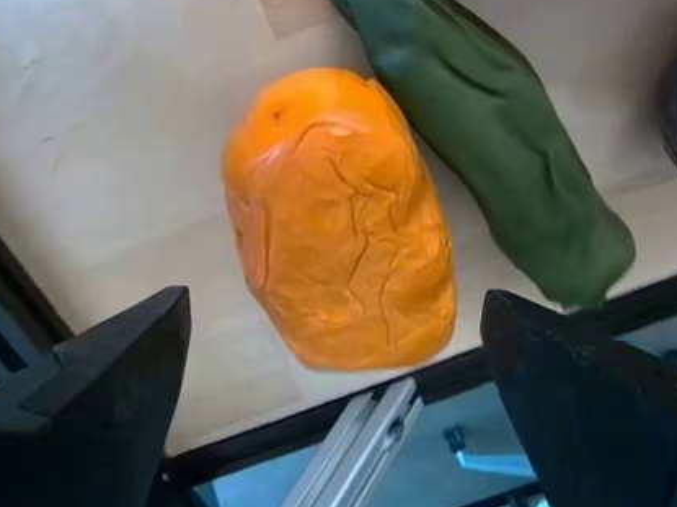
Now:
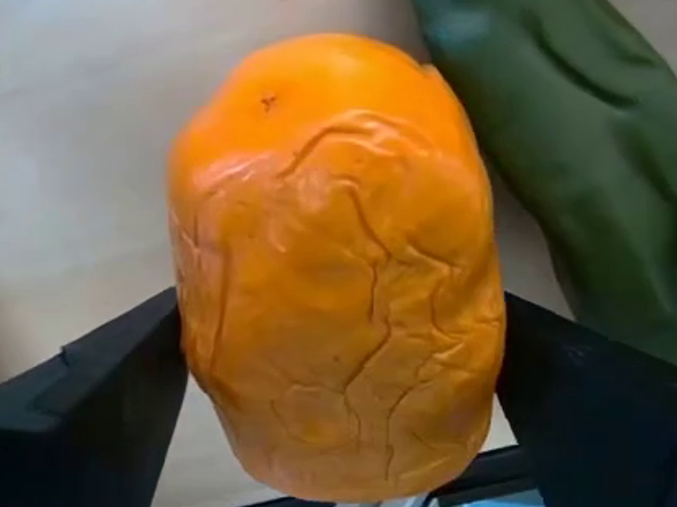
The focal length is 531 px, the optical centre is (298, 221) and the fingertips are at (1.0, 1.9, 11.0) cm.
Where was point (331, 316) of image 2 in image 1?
[331, 234]
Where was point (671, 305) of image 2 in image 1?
[548, 221]
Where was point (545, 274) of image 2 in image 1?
[480, 220]
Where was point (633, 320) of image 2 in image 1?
[526, 234]
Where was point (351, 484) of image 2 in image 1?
[366, 351]
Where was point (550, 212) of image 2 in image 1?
[464, 169]
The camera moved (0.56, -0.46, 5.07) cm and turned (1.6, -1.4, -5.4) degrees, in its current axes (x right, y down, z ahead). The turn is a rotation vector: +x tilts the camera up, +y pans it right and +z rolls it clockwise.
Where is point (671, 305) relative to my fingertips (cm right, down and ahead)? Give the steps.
Match in image 1: (548, 221)
Lens distortion: small
Without the rotation = (548, 221) rotated by (-1.6, 1.4, 5.4) degrees = (562, 260)
Disparity in x = 562 - 671 = -109 px
Pixels from centre = 562 - 298 = 264 px
Depth = (focal length * move right - pixels from centre * move ahead) / disparity = (531 * 0.56 - 264 * 5.07) / (-109) = (297.36 - 1338.48) / (-109) = -1041.12 / (-109) = 9.6 cm
Right of the camera = (x - centre x) * depth / focal length = (671 - 298) * 9.6 / 531 = 6.7 cm
Down from the camera = (y - centre y) * depth / focal length = (305 - 221) * 9.6 / 531 = 1.5 cm
From the fingertips = (right, down, depth) - fingertips = (6.7, 1.5, 9.6) - (1.0, 1.9, 11.0) = (5.7, -0.4, -1.4) cm
If I closed now, would that point be between the fingertips? no
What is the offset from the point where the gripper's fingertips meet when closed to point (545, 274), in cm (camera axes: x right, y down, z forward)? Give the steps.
Match in image 1: (480, 220)
Lens distortion: small
Without the rotation = (480, 220) rotated by (-1.6, 1.4, 5.4) degrees = (493, 253)
Disparity in x = 493 - 545 = -52 px
Pixels from centre = 493 - 298 = 195 px
Depth = (focal length * move right - pixels from centre * move ahead) / disparity = (531 * 0.56 - 195 * 5.07) / (-52) = (297.36 - 988.65) / (-52) = -691.29 / (-52) = 13.3 cm
Right of the camera = (x - centre x) * depth / focal length = (545 - 298) * 13.3 / 531 = 6.2 cm
Down from the camera = (y - centre y) * depth / focal length = (274 - 221) * 13.3 / 531 = 1.3 cm
From the fingertips = (right, down, depth) - fingertips = (6.2, 1.3, 13.3) - (1.0, 1.9, 11.0) = (5.2, -0.6, 2.3) cm
If I closed now, would that point be between the fingertips? no
